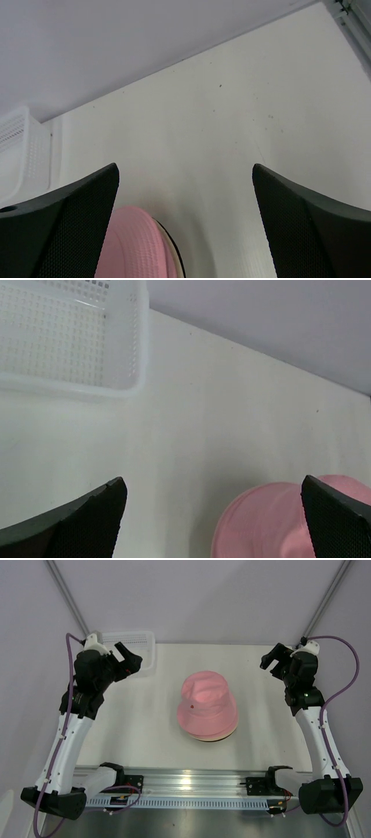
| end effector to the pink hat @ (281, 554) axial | 39 millimetres |
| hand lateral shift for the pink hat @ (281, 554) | 78 millimetres to the right |
